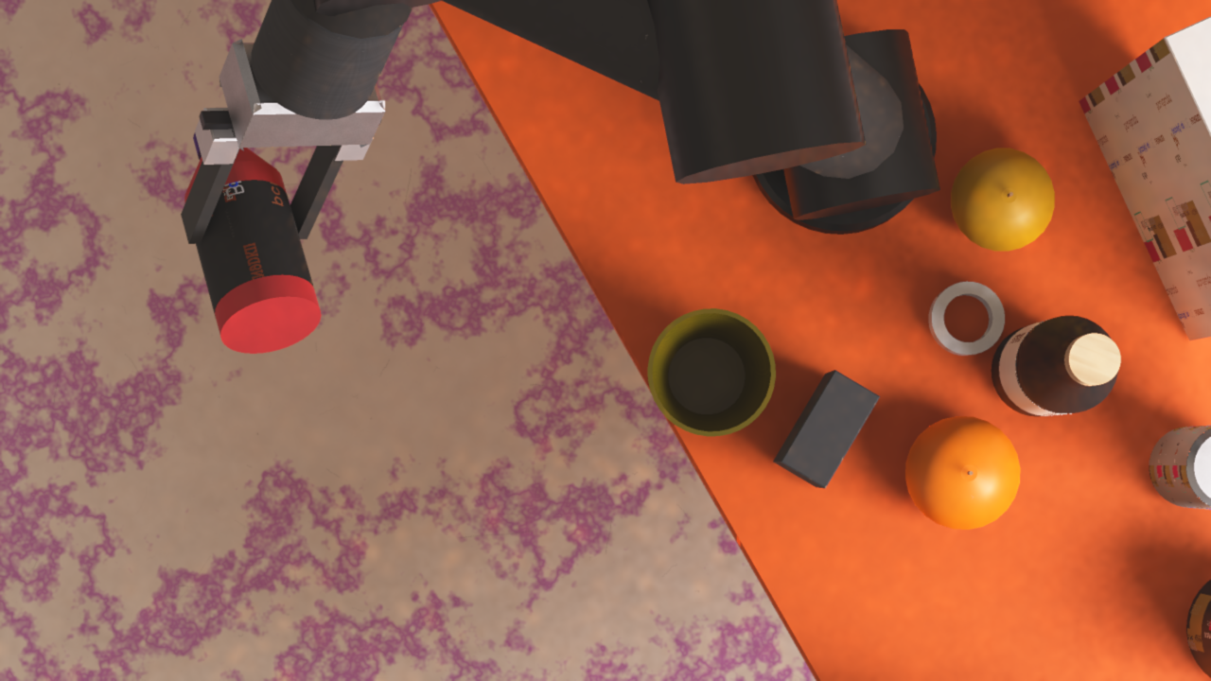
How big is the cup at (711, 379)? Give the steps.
Real size ≈ 8.0 cm
Endpoints: (711, 308), (711, 435)
Apparent size = 435 - 308 = 127 px
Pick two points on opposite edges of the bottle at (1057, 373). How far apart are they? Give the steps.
Real size ≈ 5.8 cm
Endpoints: (1044, 321), (1067, 413)
Apparent size = √((1067 - 1044)² + (413 - 321)²) = 95 px
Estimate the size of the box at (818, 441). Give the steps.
Real size ≈ 6.9 cm
Endpoints: (798, 476), (854, 381)
Apparent size = √((854 - 798)² + (476 - 381)²) = 110 px
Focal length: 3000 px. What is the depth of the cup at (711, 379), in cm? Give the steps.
Distance = focal length × real size / apparent size = 3000 × 8.0 / 127 = 189.0 cm
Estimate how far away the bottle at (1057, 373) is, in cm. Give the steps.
Distance = focal length × real size / apparent size = 3000 × 5.8 / 95 = 183.2 cm
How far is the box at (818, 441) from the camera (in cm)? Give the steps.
Distance = focal length × real size / apparent size = 3000 × 6.9 / 110 = 188.2 cm
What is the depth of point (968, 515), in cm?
190.7
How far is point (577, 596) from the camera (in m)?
2.865
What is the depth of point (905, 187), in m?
1.833
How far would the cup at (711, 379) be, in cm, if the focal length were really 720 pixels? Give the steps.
Distance = focal length × real size / apparent size = 720 × 8.0 / 127 = 45.4 cm
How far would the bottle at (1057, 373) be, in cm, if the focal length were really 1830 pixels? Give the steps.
Distance = focal length × real size / apparent size = 1830 × 5.8 / 95 = 111.7 cm
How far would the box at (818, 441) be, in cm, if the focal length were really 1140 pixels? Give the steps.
Distance = focal length × real size / apparent size = 1140 × 6.9 / 110 = 71.5 cm
